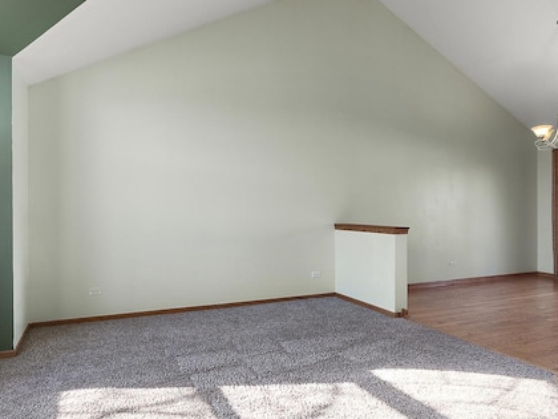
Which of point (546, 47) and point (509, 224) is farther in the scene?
point (509, 224)

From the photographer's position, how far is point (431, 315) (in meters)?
4.58

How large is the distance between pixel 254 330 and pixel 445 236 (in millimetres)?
3766

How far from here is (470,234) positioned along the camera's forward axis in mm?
6604

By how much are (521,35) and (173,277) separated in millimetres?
5115

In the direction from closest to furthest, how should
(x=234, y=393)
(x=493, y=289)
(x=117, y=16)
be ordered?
(x=234, y=393) → (x=117, y=16) → (x=493, y=289)

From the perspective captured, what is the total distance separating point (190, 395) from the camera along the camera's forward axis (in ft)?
8.20

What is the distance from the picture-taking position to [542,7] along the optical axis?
4764 mm

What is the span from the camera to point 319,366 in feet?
9.98

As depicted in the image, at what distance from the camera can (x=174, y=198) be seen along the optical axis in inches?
172

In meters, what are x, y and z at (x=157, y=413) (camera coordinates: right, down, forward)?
(-0.70, 1.16, 2.27)

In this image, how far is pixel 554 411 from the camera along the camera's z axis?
8.15ft

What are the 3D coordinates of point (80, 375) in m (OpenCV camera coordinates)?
(-1.40, 1.17, 2.73)

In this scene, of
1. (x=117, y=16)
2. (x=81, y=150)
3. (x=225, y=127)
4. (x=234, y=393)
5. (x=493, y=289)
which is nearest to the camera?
(x=234, y=393)

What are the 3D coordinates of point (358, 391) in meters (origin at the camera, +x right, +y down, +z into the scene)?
(0.48, 1.15, 2.63)

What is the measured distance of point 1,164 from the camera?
115 inches

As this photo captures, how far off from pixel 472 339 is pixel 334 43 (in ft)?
12.7

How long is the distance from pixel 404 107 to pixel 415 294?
2.63 meters

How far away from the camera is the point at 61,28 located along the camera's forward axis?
2818mm

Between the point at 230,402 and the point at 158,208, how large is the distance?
2439 mm

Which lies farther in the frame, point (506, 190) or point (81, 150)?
point (506, 190)

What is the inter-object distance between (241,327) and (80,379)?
1.60 meters

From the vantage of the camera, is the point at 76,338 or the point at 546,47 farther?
the point at 546,47
